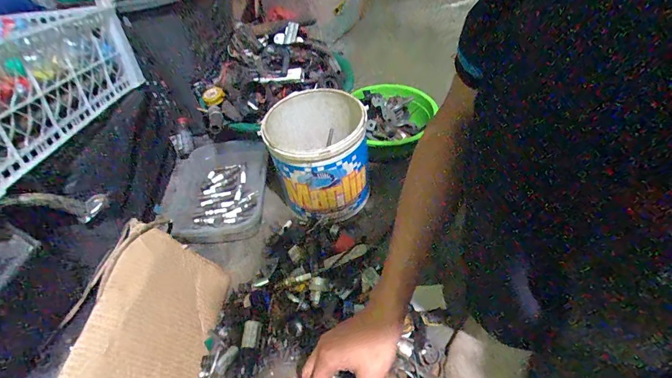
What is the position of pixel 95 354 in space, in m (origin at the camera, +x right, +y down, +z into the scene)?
(-0.270, 0.186, 0.386)

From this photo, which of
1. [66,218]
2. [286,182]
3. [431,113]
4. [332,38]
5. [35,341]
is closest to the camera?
[35,341]

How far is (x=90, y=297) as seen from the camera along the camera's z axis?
0.437 metres

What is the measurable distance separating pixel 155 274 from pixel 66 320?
10.7cm

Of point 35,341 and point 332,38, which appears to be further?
point 332,38

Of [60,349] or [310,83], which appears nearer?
[60,349]

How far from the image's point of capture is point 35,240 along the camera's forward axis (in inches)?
16.13

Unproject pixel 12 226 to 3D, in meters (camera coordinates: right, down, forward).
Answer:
(-0.370, 0.043, 0.393)

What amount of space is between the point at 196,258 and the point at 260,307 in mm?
133

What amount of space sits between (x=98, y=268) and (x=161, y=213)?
277mm

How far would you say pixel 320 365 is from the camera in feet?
1.219

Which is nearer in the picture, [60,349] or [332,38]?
[60,349]

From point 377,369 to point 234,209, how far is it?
0.436 metres

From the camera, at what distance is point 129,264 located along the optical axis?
1.518 ft

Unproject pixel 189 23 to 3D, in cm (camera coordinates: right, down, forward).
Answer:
(-34.0, -38.4, 79.6)

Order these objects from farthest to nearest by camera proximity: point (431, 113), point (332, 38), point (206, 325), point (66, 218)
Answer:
point (332, 38) → point (431, 113) → point (206, 325) → point (66, 218)

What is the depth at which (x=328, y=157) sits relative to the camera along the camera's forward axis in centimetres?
53.5

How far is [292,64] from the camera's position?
713 millimetres

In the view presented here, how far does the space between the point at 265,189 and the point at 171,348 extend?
0.336m

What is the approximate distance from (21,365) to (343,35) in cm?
113.6

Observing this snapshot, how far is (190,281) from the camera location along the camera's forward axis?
0.529 m

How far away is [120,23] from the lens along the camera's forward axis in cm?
66.2

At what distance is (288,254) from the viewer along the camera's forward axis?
0.599m
